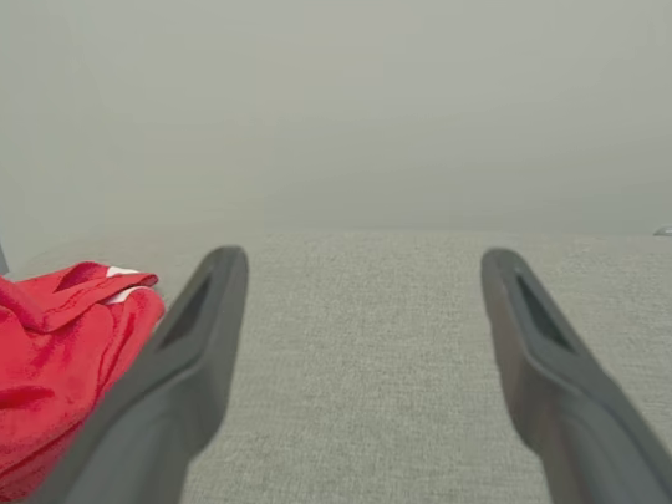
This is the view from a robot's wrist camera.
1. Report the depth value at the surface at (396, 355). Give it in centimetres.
32.4 centimetres
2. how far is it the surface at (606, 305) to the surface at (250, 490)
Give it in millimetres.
226 millimetres
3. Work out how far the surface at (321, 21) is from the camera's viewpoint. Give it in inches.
27.2 inches
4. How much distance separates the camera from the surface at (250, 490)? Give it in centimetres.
25.7 centimetres
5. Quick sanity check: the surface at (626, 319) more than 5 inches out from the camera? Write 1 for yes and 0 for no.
1
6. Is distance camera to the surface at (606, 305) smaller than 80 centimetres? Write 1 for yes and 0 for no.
1
